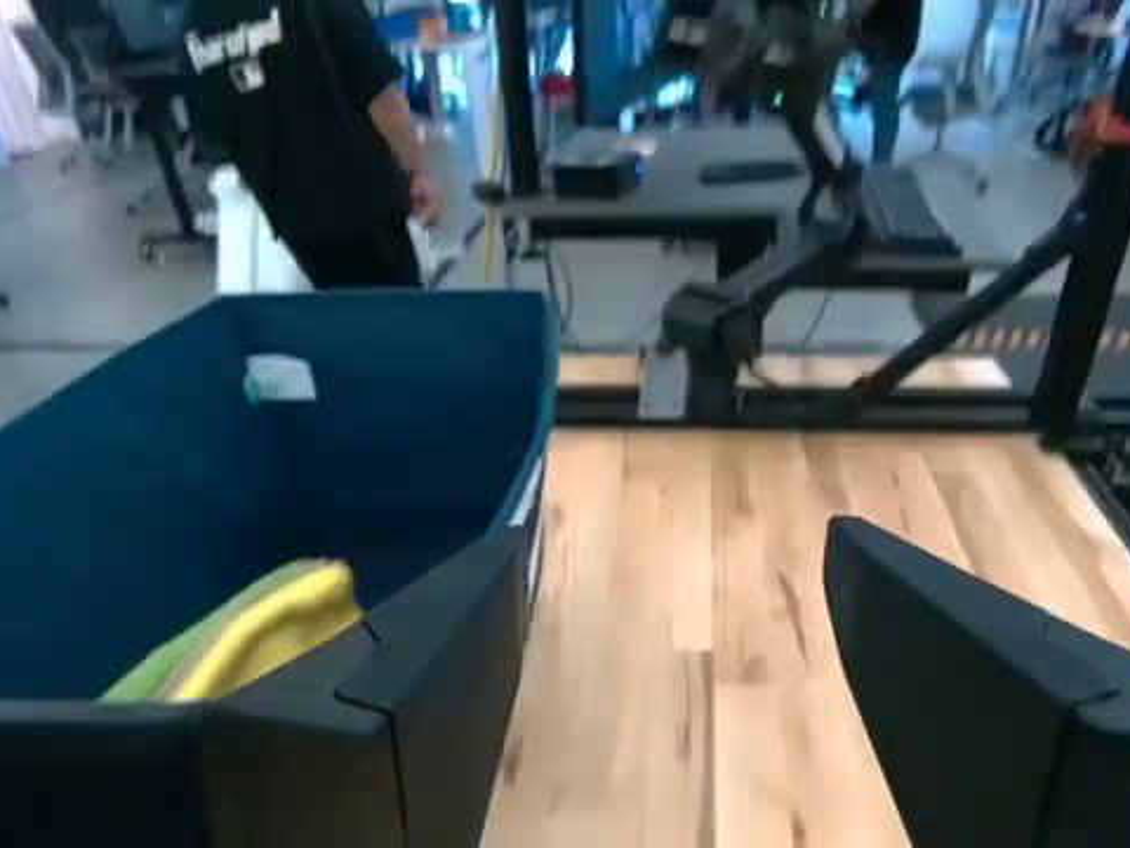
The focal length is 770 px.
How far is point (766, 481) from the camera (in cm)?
74.5
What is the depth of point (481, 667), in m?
0.086
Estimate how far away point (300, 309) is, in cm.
55.9
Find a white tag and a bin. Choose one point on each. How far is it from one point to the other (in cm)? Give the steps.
White tag: pixel (281, 380), depth ≈ 58.7 cm
Bin: pixel (182, 474), depth ≈ 50.9 cm
Gap across the image ≈ 7.6 cm
Depth gap = 58.7 - 50.9 = 7.8 cm
Distance = √(gap across the image² + depth gap²) = √(7.6² + 7.8²) = 10.9 cm
